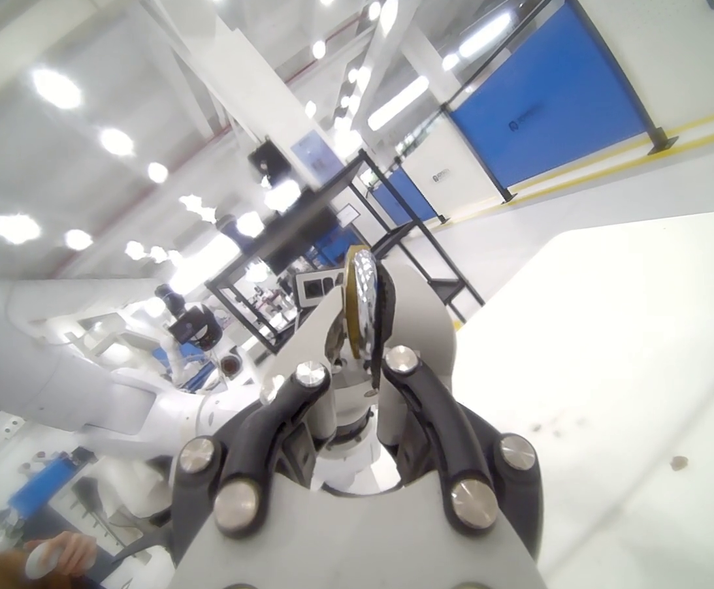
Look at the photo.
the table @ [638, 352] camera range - 0.32 m
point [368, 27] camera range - 4.90 m
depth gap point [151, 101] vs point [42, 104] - 0.90 m
